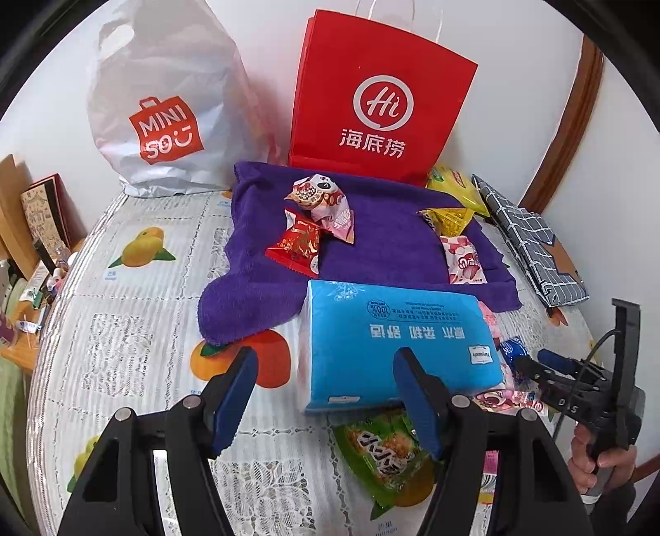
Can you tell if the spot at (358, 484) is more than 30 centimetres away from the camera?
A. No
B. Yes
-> A.
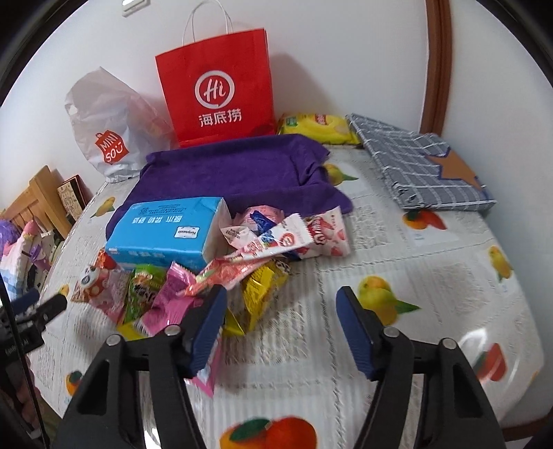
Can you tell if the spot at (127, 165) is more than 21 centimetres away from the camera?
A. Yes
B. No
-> A.
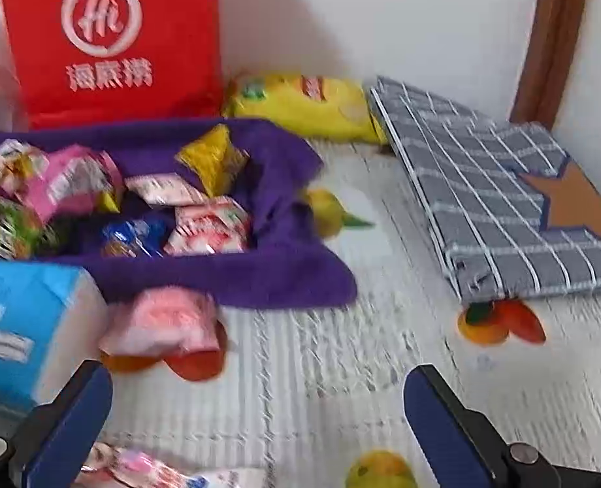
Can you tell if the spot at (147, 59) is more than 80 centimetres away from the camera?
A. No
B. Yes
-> A.
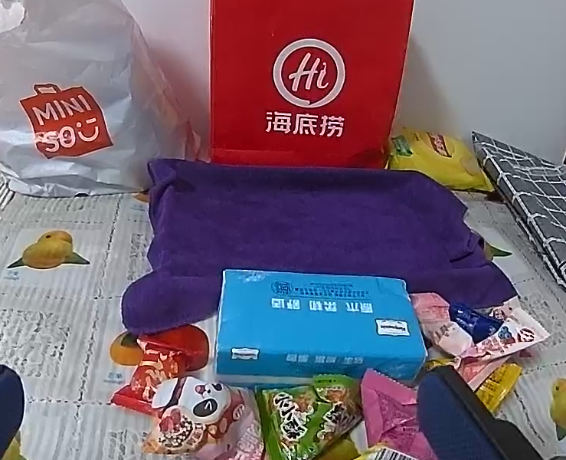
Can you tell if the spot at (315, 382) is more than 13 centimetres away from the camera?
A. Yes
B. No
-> A.
